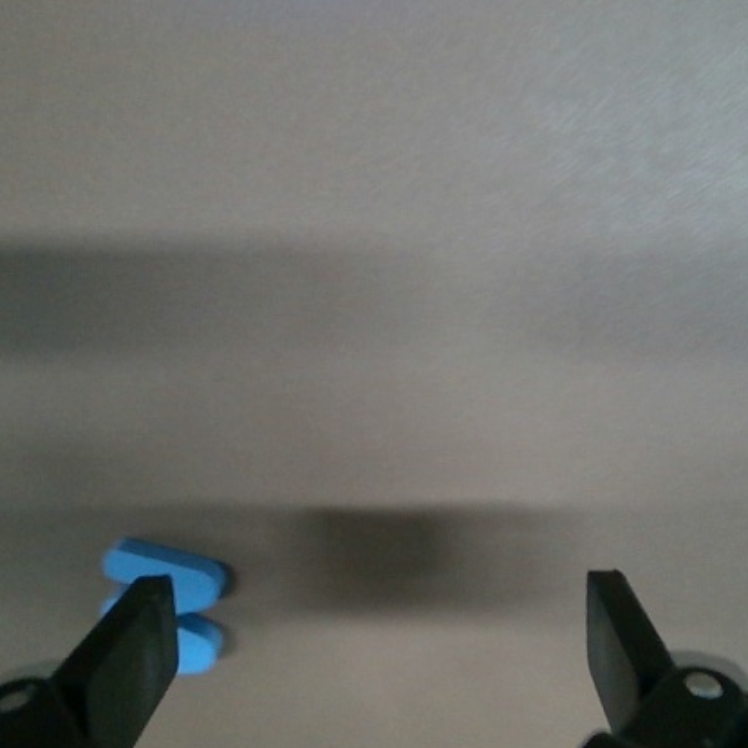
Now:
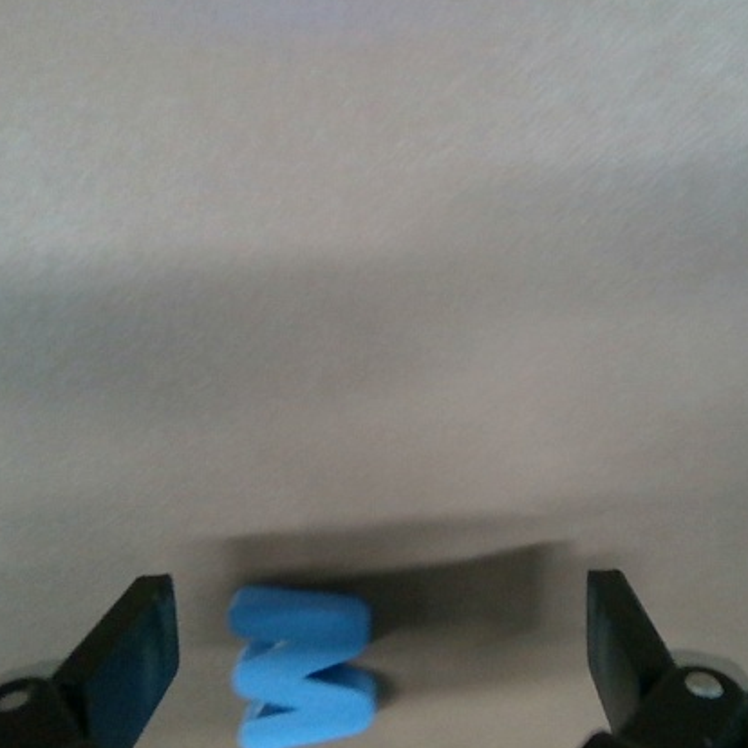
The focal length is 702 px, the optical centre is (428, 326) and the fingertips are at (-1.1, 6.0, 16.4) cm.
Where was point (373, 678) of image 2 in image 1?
[219, 629]
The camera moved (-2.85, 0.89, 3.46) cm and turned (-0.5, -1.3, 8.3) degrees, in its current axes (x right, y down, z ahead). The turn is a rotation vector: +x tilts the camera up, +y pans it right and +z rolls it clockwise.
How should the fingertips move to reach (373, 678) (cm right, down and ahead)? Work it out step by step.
In image 1: (219, 629)
Lens distortion: small
With the camera's turn undone = (219, 629) rotated by (0.5, 1.3, -8.3) degrees = (282, 646)
Disparity in x = 282 - 373 = -91 px
Pixels from centre = 282 - 428 = -146 px
Depth = (focal length · move right - pixels from centre · move ahead) / disparity = (702 · (-2.85) - (-146) · 3.46) / (-91) = (-2000.7 - (-505.16)) / (-91) = -1495.54 / (-91) = 16.4 cm
Right of the camera = (x - centre x) · depth / focal length = (373 - 428) · 16.4 / 702 = -1.3 cm
Down from the camera = (y - centre y) · depth / focal length = (678 - 326) · 16.4 / 702 = 8.2 cm
From the fingertips = (right, down, depth) - fingertips = (-1.3, 8.2, 16.4) - (-1.1, 6.0, 16.4) = (-0.2, 2.2, 0.0) cm
If I closed now, would that point be between the fingertips? no
